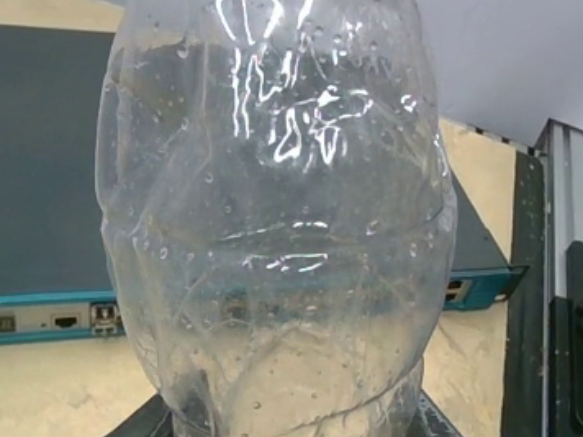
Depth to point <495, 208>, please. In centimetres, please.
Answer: Somewhere near 63.6 centimetres.
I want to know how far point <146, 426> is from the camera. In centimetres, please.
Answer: Maybe 11.3 centimetres.
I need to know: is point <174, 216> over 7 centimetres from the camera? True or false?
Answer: True.
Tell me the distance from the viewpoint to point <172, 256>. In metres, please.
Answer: Maybe 0.093 metres.
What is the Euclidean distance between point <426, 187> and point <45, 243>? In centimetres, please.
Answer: It comes to 37.6 centimetres.
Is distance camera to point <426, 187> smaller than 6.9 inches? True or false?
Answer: True.
